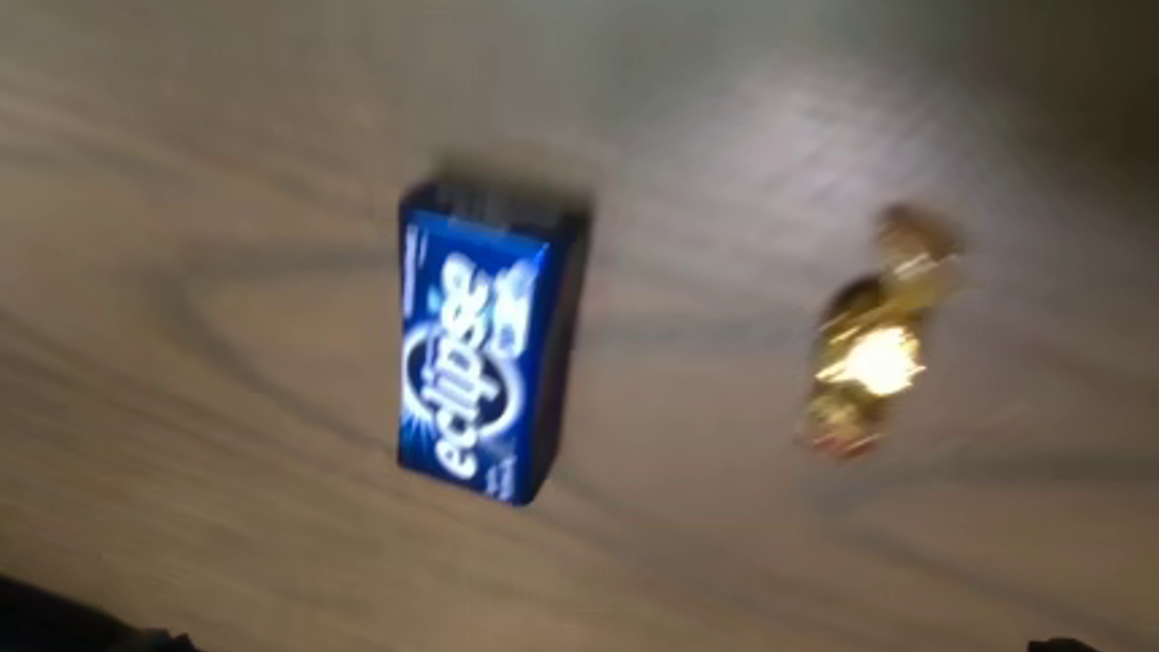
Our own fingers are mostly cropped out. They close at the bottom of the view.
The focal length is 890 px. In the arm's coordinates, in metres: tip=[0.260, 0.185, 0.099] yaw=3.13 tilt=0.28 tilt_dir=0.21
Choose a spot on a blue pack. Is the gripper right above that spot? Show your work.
Blue pack: at (491, 235)
Spot straight below the gripper: (768, 243)
Offset right in the picture ≈ -0.057 m
Offset up in the picture ≈ 0.002 m
Picture right, in the arm's axes = (cos(yaw), sin(yaw)) = (cos(3.13), sin(3.13)) = (-1.000, 0.012)
Picture up, in the arm's axes = (-sin(yaw), cos(yaw)) = (-0.012, -1.000)
Move = offset right · picture right + offset up · picture up = -0.057 · (-1.000, 0.012) + 0.002 · (-0.012, -1.000) = (0.057, -0.003) m
New position = tip + move = (0.260, 0.185) + (0.057, -0.003) = (0.317, 0.182) m
Length of the move = √(0.057² + (-0.003)²) = 0.057 m
Lined up (within 0.02 m)? 0.057 ≥ 0.02, so no
